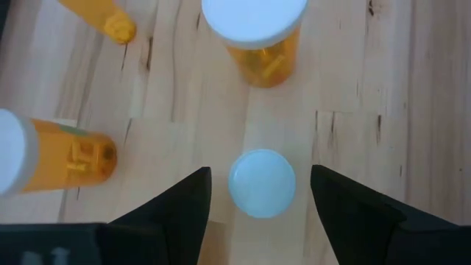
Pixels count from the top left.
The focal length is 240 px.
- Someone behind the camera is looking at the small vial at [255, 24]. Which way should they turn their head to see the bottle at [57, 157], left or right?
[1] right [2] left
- [2]
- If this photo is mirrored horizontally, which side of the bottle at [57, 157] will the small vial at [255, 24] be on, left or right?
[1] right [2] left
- [2]
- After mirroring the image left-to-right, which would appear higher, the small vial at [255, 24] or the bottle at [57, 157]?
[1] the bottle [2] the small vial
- [2]
